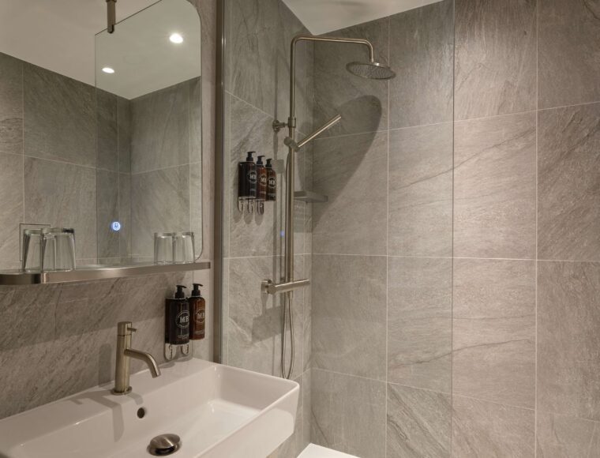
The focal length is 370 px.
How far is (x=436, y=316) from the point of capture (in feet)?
4.63

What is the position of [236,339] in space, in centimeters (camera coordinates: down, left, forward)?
(43, 25, 145)

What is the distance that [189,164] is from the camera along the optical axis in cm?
130

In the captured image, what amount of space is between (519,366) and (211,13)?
198 centimetres

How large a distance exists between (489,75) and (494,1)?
0.36m

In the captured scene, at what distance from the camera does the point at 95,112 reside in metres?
1.00

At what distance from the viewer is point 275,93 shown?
149cm

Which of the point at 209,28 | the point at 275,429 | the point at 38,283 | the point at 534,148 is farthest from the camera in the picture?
the point at 534,148

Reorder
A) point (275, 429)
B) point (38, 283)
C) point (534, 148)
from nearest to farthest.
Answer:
point (38, 283) < point (275, 429) < point (534, 148)

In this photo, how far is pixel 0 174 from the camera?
2.60ft

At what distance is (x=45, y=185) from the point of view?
87 centimetres

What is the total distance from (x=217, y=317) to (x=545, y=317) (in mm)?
1442

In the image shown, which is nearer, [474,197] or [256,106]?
[256,106]

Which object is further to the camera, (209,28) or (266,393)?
(209,28)

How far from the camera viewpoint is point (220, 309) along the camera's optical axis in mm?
1414

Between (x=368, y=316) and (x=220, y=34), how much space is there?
120 centimetres

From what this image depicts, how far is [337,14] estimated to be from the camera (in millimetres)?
1412

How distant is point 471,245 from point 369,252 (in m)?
0.69

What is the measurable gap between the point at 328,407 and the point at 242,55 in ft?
4.69

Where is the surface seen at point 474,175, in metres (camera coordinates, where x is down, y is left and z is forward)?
(-0.26, -0.85, 1.80)

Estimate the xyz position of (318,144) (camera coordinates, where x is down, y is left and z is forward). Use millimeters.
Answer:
(-329, -72, 1446)

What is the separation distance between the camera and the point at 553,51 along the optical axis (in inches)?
66.2

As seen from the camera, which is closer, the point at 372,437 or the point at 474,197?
the point at 372,437
